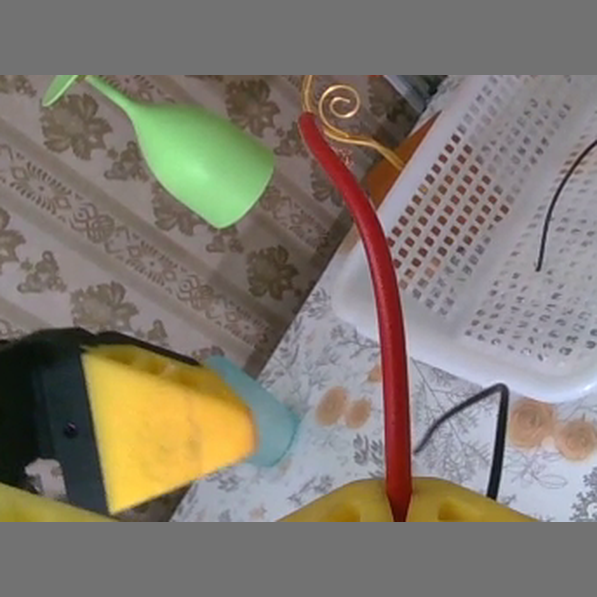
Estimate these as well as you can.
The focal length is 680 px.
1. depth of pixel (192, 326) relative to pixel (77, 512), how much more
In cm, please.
63.8 centimetres
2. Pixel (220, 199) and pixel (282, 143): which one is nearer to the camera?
pixel (220, 199)
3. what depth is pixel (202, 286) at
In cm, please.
79.5 centimetres
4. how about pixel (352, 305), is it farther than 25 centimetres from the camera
yep
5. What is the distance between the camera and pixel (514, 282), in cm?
52.4 centimetres
